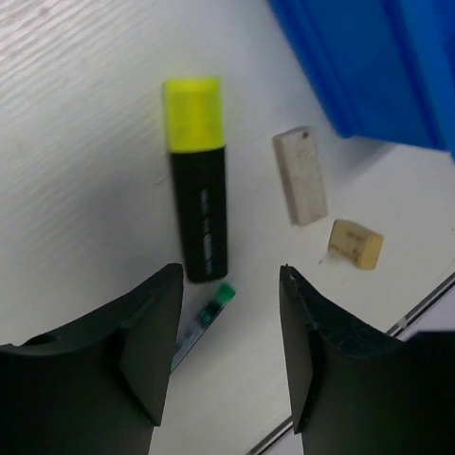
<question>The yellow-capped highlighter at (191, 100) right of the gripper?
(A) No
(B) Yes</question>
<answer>A</answer>
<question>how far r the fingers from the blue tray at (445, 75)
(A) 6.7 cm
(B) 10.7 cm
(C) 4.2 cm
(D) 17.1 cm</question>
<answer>B</answer>
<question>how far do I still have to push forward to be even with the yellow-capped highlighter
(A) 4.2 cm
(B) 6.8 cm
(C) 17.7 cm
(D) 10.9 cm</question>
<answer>B</answer>
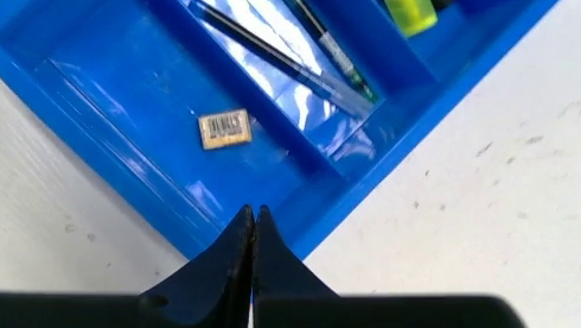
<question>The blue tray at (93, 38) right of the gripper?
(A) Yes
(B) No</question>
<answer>B</answer>
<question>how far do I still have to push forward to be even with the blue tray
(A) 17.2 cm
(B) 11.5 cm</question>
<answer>A</answer>
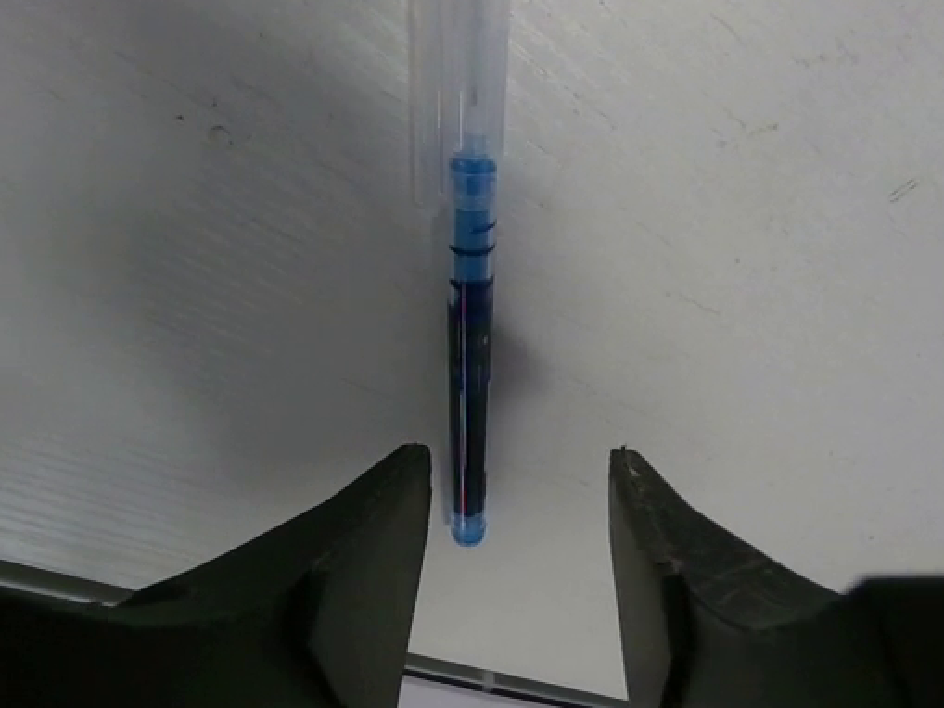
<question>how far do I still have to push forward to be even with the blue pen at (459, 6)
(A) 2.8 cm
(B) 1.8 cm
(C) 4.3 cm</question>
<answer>C</answer>
